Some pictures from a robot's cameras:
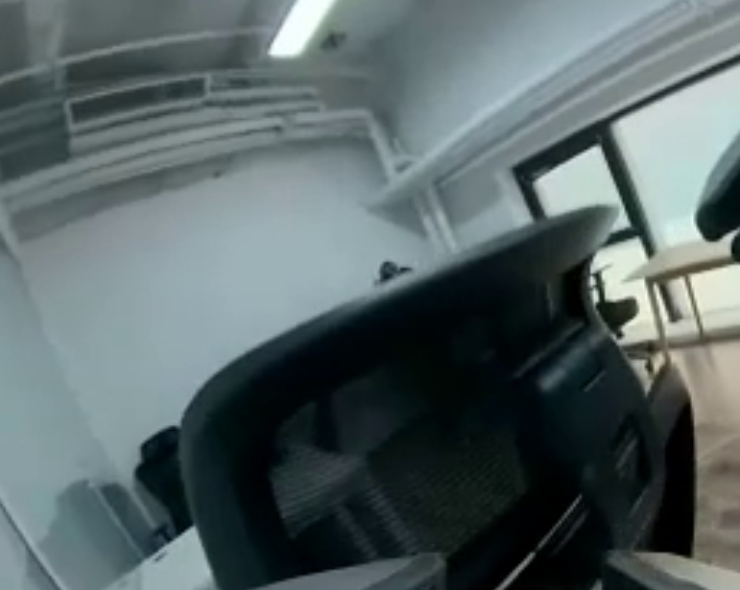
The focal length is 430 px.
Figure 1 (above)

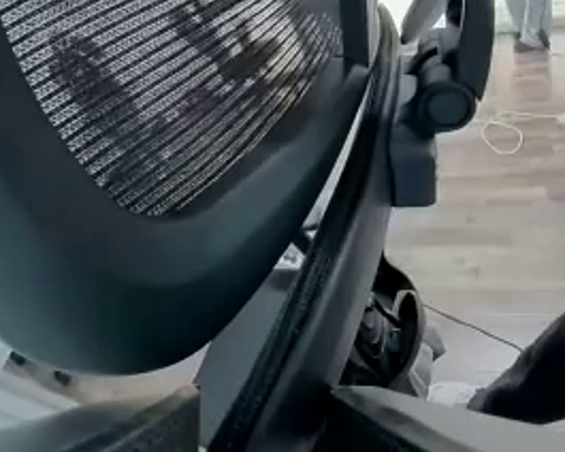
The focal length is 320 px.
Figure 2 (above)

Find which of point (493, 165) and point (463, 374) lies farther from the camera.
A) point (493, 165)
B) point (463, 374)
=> A
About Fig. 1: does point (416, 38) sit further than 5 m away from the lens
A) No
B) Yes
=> A
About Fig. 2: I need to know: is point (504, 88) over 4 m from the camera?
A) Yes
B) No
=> B
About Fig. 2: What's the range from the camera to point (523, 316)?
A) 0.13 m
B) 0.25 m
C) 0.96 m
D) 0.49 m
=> C
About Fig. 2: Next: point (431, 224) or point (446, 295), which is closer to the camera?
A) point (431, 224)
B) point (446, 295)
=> B
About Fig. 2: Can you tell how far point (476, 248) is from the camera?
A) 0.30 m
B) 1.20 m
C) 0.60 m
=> B
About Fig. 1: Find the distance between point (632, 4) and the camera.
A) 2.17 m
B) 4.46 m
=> A
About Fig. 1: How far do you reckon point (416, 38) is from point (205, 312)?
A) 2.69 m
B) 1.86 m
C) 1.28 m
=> A
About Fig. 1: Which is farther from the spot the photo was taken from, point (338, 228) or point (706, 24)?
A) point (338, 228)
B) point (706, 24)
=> A
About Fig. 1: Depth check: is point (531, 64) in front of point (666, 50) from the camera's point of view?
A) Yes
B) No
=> B
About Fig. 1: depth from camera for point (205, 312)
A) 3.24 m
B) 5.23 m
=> A
